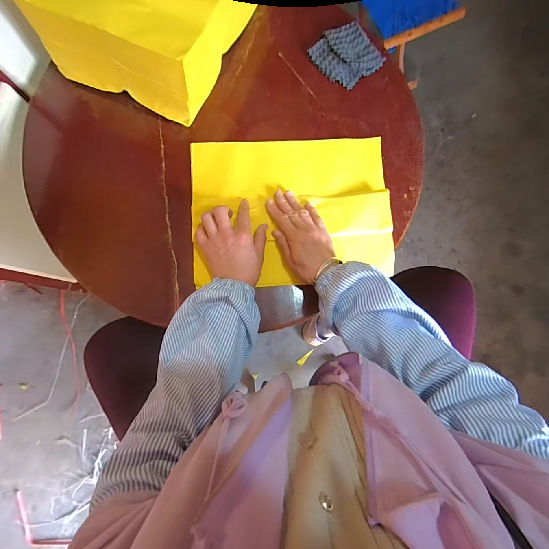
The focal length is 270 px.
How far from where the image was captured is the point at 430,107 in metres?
1.192

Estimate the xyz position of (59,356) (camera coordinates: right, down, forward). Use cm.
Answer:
(-72.3, 27.4, 89.9)

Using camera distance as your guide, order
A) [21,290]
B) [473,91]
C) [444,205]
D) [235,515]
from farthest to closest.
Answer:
[473,91]
[444,205]
[21,290]
[235,515]

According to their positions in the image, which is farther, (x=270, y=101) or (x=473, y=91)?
(x=473, y=91)

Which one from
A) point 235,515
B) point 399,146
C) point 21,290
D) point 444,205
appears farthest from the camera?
point 444,205

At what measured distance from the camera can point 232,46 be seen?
0.539 m

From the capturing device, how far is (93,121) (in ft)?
1.658

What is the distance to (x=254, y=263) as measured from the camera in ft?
1.372

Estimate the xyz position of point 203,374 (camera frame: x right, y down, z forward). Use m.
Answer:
(-0.086, 0.120, 0.322)

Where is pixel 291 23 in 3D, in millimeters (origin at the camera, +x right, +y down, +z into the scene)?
(35, -525, 560)

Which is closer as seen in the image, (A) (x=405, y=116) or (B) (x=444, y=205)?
(A) (x=405, y=116)

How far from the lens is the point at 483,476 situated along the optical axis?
0.193 metres

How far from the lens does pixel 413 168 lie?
1.711 feet

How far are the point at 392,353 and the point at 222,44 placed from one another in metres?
0.588

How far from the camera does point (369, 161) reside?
509 millimetres

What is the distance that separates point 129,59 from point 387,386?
1.873 feet

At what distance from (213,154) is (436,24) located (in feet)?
3.144

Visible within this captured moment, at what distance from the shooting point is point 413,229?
103.2cm

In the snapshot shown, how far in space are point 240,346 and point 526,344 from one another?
3.874 ft

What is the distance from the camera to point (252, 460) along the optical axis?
0.676 feet

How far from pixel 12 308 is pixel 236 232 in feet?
3.131

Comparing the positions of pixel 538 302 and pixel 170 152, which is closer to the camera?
pixel 170 152

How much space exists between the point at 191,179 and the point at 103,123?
20.7cm
